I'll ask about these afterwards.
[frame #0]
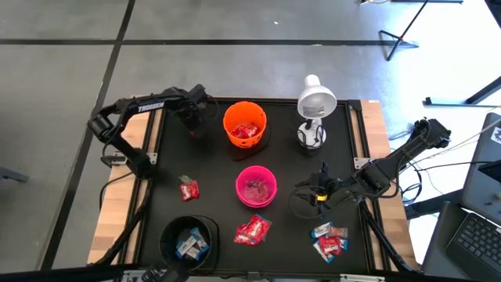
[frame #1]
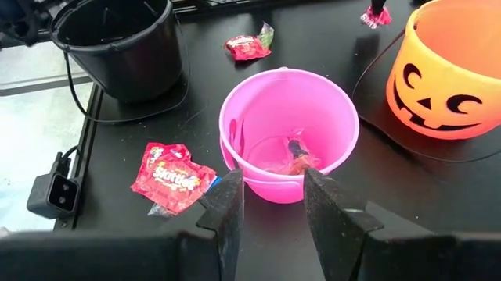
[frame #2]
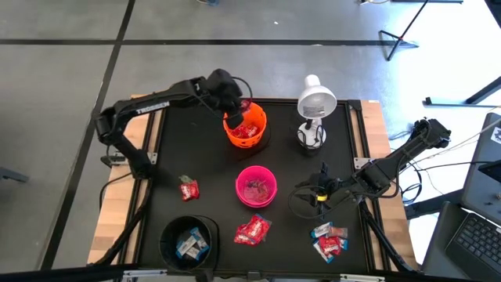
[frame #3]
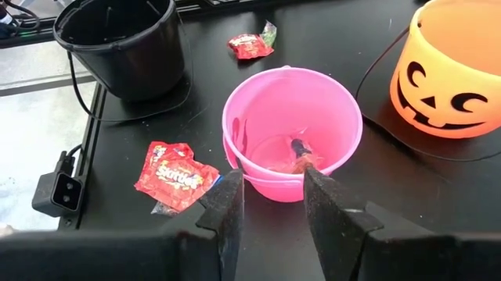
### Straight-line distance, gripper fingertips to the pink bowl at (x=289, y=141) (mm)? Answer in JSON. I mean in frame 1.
{"result_mm": 272}

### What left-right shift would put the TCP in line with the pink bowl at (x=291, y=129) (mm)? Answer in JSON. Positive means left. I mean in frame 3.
{"left_mm": -49}

